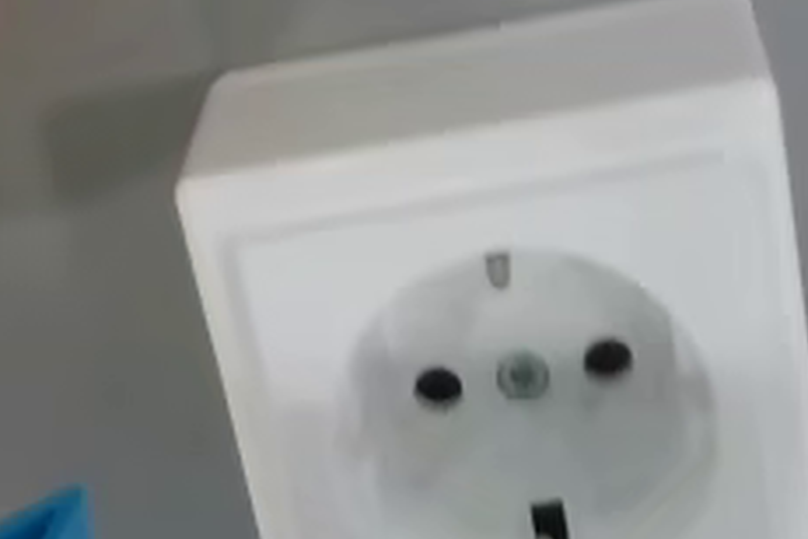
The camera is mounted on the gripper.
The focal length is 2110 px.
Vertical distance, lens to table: 25 centimetres.
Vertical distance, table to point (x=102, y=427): 0 centimetres.
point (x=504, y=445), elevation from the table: 3 centimetres.
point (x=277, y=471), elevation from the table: 5 centimetres.
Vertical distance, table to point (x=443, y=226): 5 centimetres.
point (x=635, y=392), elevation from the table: 3 centimetres.
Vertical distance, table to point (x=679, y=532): 5 centimetres.
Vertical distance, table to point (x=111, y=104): 0 centimetres.
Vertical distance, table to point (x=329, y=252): 5 centimetres.
